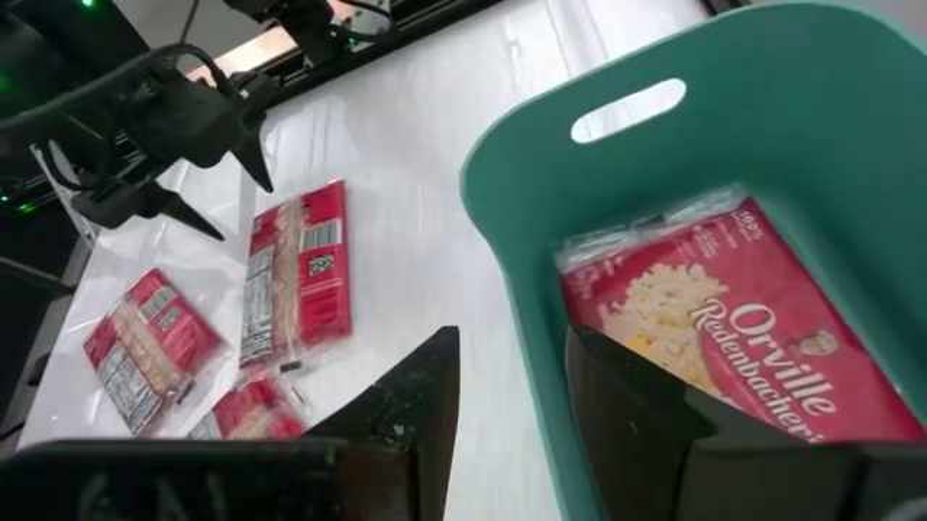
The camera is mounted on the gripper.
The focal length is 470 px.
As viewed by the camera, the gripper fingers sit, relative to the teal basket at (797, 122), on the left.
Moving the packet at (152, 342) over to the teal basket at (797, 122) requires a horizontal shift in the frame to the right.
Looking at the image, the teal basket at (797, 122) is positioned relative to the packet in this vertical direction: up.
